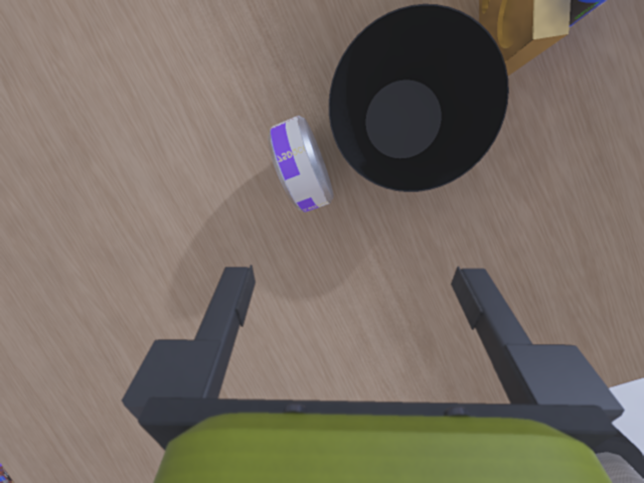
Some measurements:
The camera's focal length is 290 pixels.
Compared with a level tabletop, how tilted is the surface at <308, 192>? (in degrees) 39 deg.
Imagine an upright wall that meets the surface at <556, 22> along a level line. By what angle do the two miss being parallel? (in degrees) 90 deg.
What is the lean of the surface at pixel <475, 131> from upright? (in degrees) 27 deg.
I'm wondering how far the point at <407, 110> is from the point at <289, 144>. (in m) 0.138 meters.
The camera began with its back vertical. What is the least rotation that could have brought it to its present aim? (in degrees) 77 deg.
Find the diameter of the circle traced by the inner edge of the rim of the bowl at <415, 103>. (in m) 0.141 meters.
